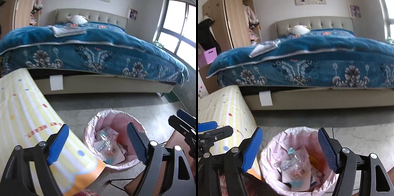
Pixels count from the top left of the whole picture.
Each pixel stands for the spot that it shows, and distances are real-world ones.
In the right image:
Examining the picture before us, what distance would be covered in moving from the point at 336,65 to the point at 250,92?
0.54 meters

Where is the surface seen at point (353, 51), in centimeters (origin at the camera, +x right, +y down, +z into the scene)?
(27.4, -22.4, 40.3)

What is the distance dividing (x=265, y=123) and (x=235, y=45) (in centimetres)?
139.3

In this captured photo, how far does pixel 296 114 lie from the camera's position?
0.84 meters

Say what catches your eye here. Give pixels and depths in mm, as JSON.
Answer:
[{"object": "pink-lined trash bin", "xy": [272, 159], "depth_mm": 325}, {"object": "floor", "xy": [364, 134], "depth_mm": 576}]

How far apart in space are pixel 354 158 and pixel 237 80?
68.9 centimetres

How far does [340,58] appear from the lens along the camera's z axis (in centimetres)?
43.7

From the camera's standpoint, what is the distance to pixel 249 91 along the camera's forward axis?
2.081ft

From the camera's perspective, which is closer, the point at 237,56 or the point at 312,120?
the point at 237,56

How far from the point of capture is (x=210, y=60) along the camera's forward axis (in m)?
1.09

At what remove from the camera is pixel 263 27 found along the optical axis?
203.5 centimetres

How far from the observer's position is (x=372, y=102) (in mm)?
586

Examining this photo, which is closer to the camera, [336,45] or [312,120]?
[336,45]

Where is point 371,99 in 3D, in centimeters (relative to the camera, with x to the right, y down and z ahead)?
(51.3, 0.2, 57.2)

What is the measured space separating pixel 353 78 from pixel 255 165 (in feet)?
1.88

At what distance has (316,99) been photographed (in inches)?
24.73

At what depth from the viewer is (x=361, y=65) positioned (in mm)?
432

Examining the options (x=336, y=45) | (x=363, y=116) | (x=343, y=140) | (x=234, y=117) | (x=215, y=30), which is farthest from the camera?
(x=215, y=30)
